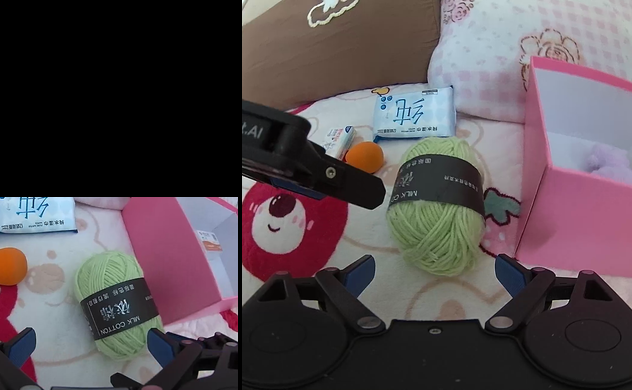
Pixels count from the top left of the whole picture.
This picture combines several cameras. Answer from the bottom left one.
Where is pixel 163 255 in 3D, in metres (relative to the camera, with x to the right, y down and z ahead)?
(0.058, -0.048, 0.259)

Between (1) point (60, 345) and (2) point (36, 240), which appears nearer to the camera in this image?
(1) point (60, 345)

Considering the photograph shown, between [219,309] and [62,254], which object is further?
[219,309]

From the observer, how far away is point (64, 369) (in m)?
0.20

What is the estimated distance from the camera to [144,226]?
11.16 inches

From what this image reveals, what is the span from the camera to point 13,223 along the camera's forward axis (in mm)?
205

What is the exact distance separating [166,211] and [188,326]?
6.95 inches

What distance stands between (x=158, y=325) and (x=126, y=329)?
41 mm

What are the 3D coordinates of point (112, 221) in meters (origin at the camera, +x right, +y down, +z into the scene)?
(-0.008, -0.113, 0.309)

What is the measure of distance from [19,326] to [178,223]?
8.35 inches

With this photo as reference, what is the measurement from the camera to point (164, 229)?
0.823ft

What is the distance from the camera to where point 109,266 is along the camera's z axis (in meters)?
0.20

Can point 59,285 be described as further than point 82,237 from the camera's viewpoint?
No

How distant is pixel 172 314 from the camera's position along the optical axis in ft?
0.83

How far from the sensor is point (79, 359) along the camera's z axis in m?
0.21

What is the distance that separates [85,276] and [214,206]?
1.101ft

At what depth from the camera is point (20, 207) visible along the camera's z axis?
20.8 centimetres
